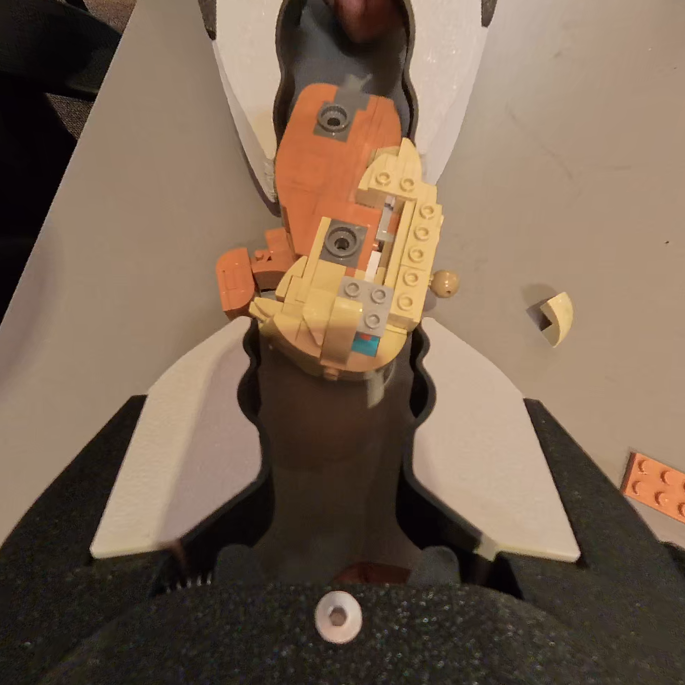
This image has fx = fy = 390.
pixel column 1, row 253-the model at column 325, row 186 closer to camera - the model at column 325, row 186
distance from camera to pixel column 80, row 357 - 158 mm
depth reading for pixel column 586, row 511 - 68 mm
